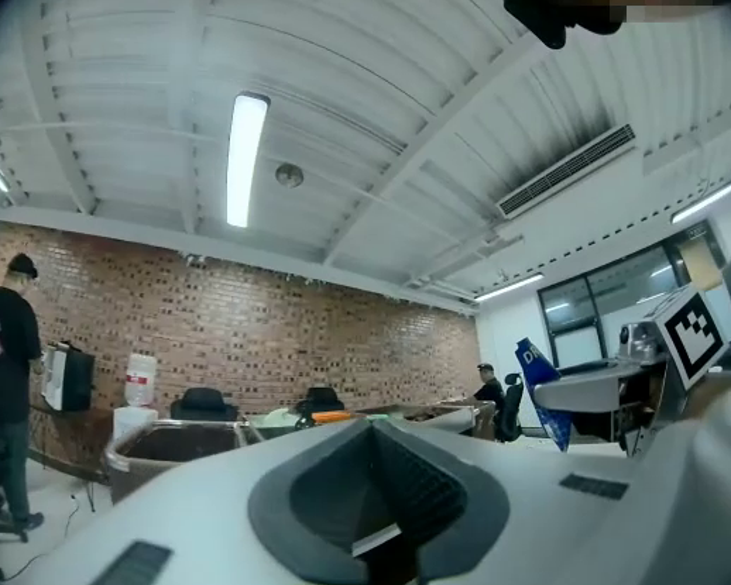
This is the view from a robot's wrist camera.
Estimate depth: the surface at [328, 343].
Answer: 3405 mm
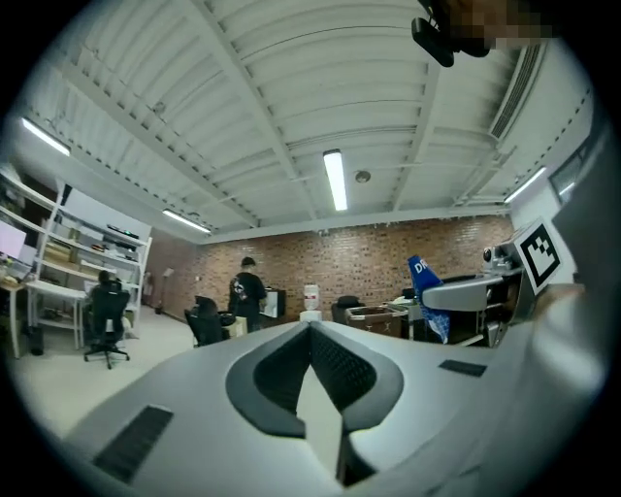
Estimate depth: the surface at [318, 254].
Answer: 4088 mm
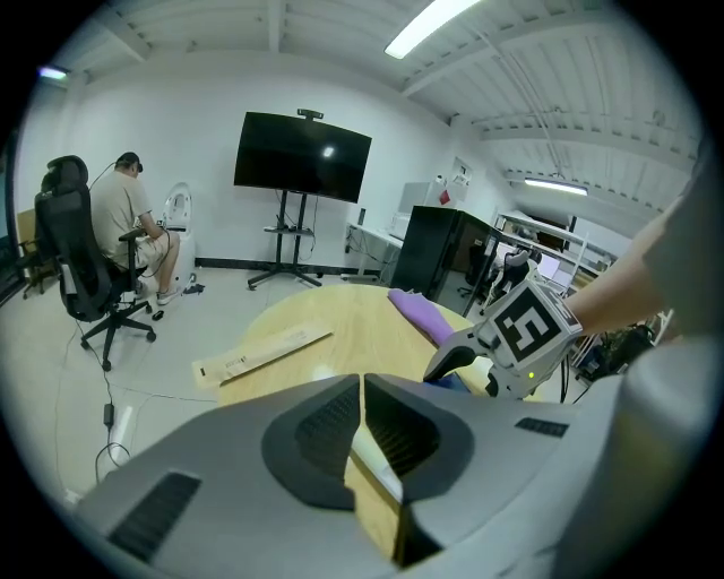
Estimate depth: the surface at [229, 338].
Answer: 1359 mm
